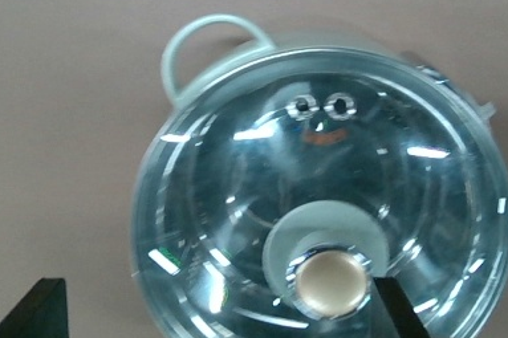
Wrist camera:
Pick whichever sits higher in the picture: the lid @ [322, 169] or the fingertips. The lid @ [322, 169]
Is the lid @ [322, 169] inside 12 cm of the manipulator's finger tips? No
